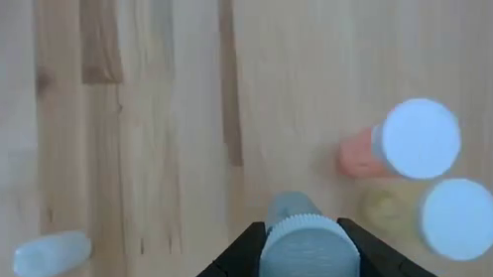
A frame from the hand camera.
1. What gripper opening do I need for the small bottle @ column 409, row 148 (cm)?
~2.3 centimeters
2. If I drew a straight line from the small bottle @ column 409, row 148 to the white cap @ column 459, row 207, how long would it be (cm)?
~2.6 centimeters
